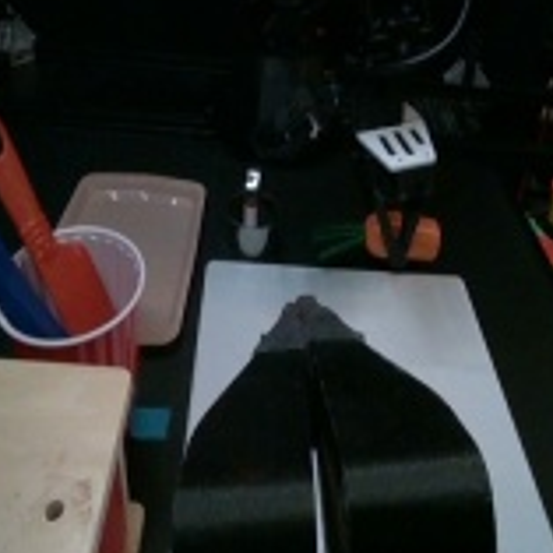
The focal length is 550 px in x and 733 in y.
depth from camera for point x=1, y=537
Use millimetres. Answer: Its depth is about 266 millimetres.
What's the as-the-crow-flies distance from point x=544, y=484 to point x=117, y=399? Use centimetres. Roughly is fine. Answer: approx 33 centimetres
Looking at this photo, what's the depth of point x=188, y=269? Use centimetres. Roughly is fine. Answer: Its depth is about 58 centimetres.
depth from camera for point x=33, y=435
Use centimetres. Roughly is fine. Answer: Around 30 centimetres.
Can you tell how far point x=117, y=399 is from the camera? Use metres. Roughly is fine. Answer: Looks like 0.32 metres.
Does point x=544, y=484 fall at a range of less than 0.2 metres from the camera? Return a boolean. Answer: False
